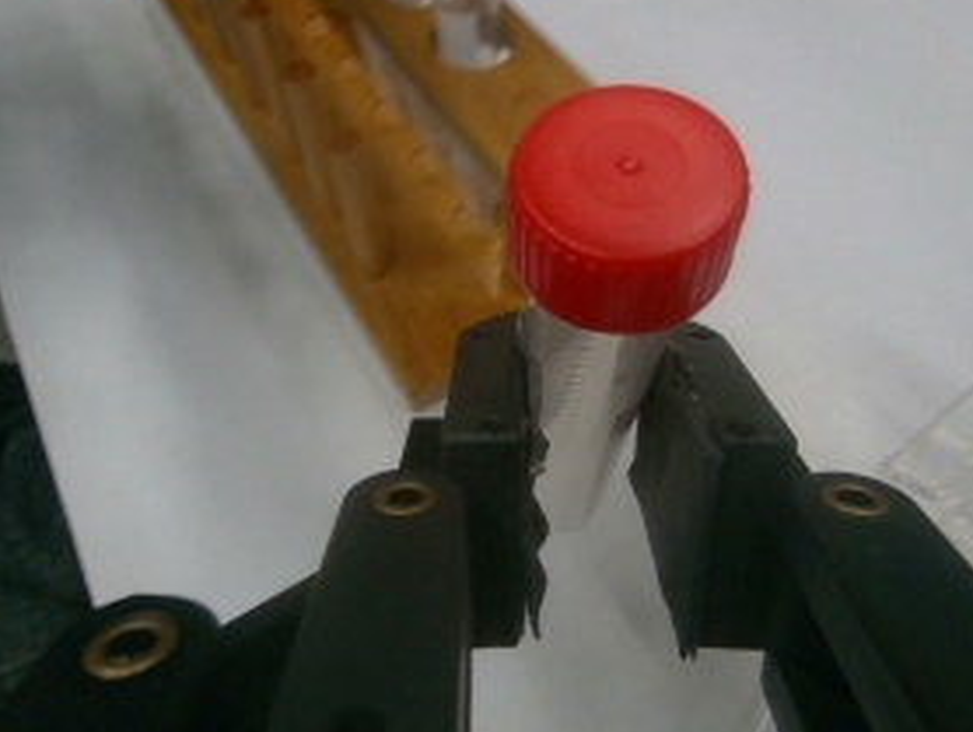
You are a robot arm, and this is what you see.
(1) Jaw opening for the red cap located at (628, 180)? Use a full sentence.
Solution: Measured across, the red cap located at (628, 180) comes to 1.5 cm.
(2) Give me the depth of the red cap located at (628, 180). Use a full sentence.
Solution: Relative to the camera, the red cap located at (628, 180) sits at a depth of 5.1 cm.
